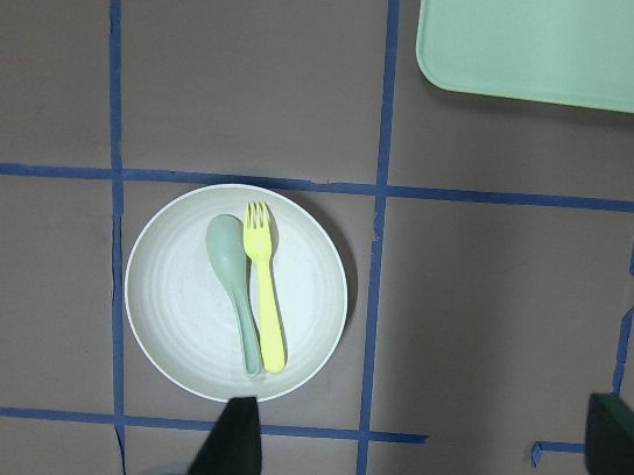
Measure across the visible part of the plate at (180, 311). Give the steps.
Physical span ≈ 19.8 cm
Edge pixels: (125, 292), (346, 292)
Span in pixels = 346 − 125 = 221 px
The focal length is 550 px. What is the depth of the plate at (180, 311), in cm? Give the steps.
Depth = focal length × physical span ÷ span in pixels = 550 × 19.8 ÷ 221 = 49.3 cm
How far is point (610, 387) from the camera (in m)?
0.523
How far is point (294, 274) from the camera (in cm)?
50.4
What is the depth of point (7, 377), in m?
0.524
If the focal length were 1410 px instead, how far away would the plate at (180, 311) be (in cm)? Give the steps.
Depth = focal length × physical span ÷ span in pixels = 1410 × 19.8 ÷ 221 = 126.3 cm
